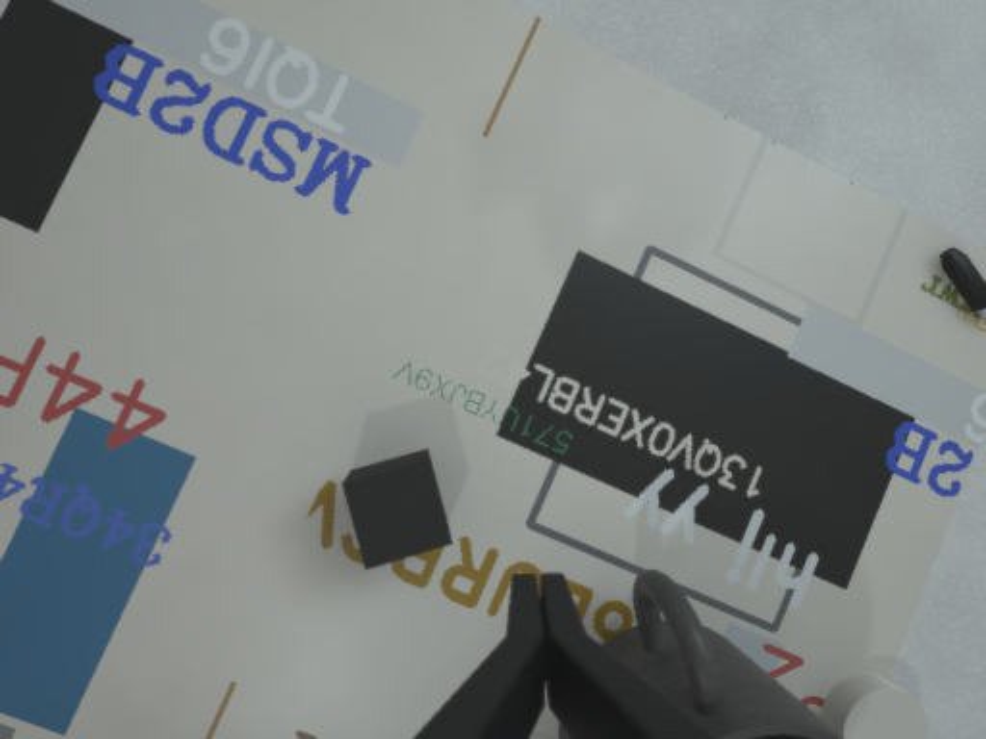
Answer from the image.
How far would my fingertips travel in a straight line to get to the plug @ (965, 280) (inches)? 9.9 inches.
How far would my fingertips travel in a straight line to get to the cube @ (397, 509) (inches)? 3.2 inches.
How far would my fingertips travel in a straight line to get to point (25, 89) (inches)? 10.3 inches.
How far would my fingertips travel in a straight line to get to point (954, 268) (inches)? 9.8 inches.
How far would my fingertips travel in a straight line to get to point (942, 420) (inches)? 9.2 inches.
